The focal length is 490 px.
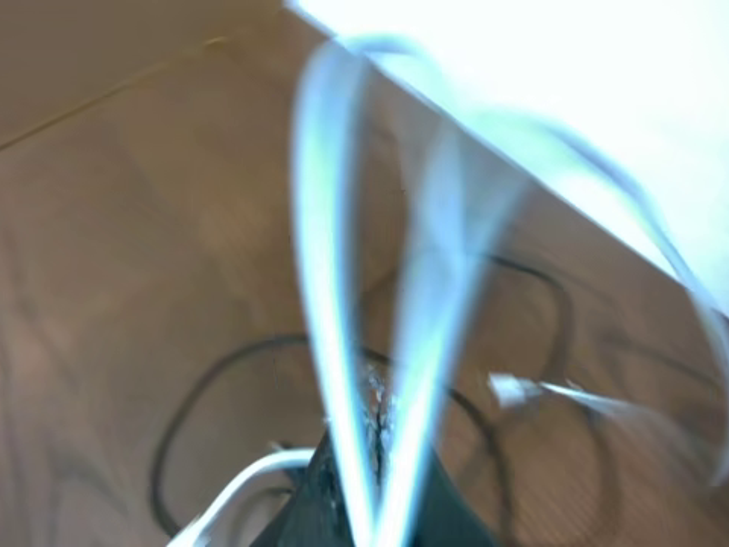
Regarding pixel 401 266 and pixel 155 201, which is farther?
pixel 155 201

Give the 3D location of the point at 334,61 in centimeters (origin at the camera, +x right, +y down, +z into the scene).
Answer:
(-4.4, -31.6, 73.1)

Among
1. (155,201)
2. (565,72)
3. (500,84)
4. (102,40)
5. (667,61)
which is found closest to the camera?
(667,61)

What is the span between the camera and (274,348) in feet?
1.628

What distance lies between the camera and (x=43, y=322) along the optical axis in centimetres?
54.7

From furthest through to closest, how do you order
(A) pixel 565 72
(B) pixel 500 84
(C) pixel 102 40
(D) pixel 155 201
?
1. (C) pixel 102 40
2. (D) pixel 155 201
3. (B) pixel 500 84
4. (A) pixel 565 72

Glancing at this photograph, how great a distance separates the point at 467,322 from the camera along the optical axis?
0.485 metres

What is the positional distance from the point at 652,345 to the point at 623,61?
9.87 inches

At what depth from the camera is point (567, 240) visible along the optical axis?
0.521 m

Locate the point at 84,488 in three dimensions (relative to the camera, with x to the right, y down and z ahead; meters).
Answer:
(-0.255, 0.196, 0.446)

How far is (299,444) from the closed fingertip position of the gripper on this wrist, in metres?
0.372

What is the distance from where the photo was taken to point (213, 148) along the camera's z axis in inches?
26.08

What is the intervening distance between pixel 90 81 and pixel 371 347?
61.0 cm

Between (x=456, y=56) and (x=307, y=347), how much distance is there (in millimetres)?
360

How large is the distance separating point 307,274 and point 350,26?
383 mm

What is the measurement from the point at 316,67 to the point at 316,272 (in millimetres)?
359

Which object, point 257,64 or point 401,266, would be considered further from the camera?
point 257,64

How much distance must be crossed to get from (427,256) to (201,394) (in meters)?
0.270

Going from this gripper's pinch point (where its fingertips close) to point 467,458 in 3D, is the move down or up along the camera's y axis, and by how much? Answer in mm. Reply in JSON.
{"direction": "down", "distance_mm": 123}

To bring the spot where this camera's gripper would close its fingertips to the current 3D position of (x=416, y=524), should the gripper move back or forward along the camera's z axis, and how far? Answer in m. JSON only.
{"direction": "back", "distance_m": 0.035}

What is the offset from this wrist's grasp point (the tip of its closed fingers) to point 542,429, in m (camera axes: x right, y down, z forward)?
(0.155, 0.100, 0.330)

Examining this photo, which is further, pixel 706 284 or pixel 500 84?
pixel 500 84

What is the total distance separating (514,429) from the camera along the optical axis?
0.428m

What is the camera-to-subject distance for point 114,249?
591mm

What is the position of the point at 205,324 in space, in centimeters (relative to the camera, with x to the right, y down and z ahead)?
(-16.7, 5.4, 52.0)

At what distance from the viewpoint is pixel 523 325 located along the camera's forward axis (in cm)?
47.7

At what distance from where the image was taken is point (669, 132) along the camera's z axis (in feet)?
1.314
